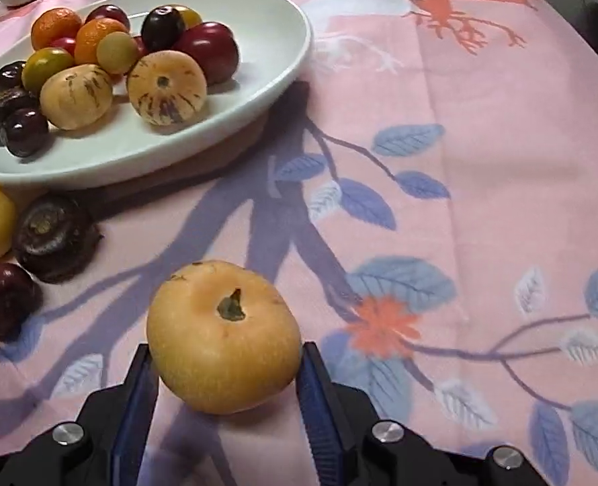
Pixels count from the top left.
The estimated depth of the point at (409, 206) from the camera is 185 millimetres.
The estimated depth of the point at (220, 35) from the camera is 218 millimetres.
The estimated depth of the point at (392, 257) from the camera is 168 millimetres.
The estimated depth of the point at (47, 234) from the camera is 155 millimetres.
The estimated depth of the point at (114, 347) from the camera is 145 millimetres.
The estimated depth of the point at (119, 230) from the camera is 181 millimetres.
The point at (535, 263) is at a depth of 160 millimetres.
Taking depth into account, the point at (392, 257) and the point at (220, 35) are 159 millimetres apart.
